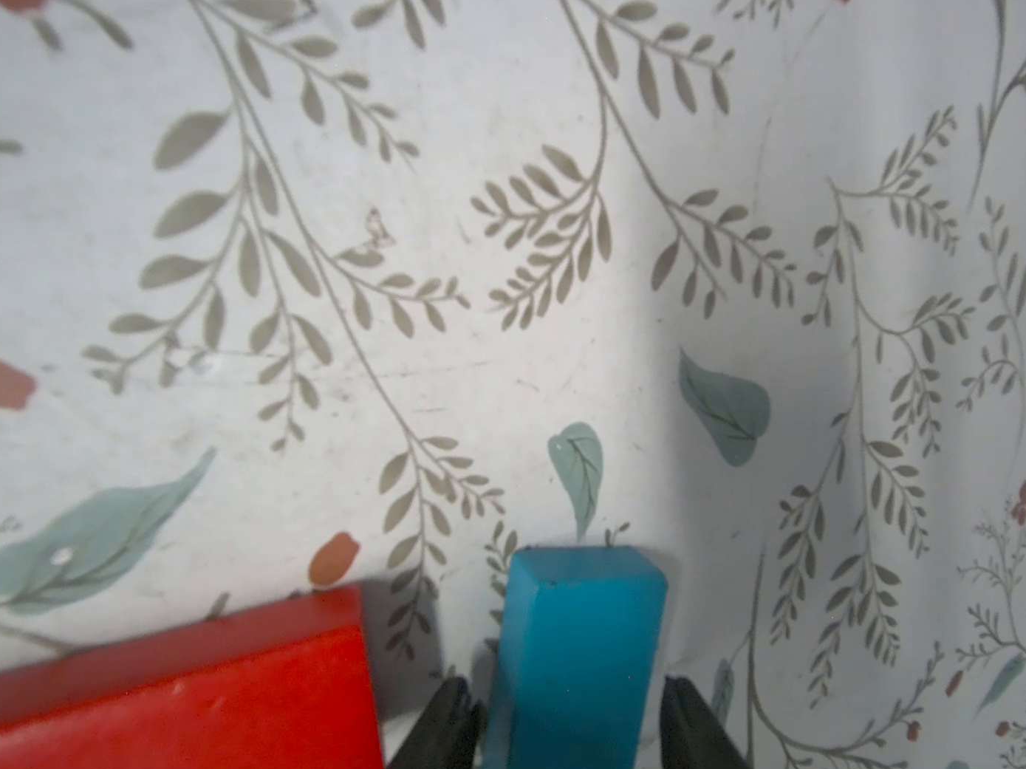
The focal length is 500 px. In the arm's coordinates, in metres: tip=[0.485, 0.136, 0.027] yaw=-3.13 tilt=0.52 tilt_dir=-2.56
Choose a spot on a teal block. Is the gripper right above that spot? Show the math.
Teal block: pixel (578, 663)
Going straight down, the gripper lands at: (573, 701)
Error right in the picture ≈ 0.001 m
Error up in the picture ≈ 0.007 m
Picture right, in the arm's axes = (cos(yaw), sin(yaw)) = (cos(-3.13), sin(-3.13)) = (-1.000, -0.012)
Picture up, in the arm's axes = (-sin(yaw), cos(yaw)) = (0.012, -1.000)
Move = error right × picture right + error up × picture up = 0.001 × (-1.000, -0.012) + 0.007 × (0.012, -1.000) = (-0.001, -0.007) m
Target = tip + move = (0.485, 0.136) + (-0.001, -0.007) = (0.484, 0.129) m
Length of the move = √((-0.001)² + (-0.007)²) = 0.007 m
Lined up (within 0.02 m)? 0.007 < 0.02, so yes
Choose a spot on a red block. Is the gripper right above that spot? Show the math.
Red block: pixel (131, 744)
Going straight down, the gripper lands at: (573, 701)
Error right in the picture ≈ -0.067 m
Error up in the picture ≈ 0.013 m, ignoring height (the point only appears below the landing spot because of the viewpoint)
Picture right, in the arm's axes = (cos(yaw), sin(yaw)) = (cos(-3.13), sin(-3.13)) = (-1.000, -0.012)
Picture up, in the arm's axes = (-sin(yaw), cos(yaw)) = (0.012, -1.000)
Move = error right × picture right + error up × picture up = -0.067 × (-1.000, -0.012) + 0.013 × (0.012, -1.000) = (0.067, -0.012) m
Target = tip + move = (0.485, 0.136) + (0.067, -0.012) = (0.552, 0.124) m
Length of the move = √(0.067² + (-0.012)²) = 0.068 m
Lined up (within 0.02 m)? 0.068 ≥ 0.02, so no
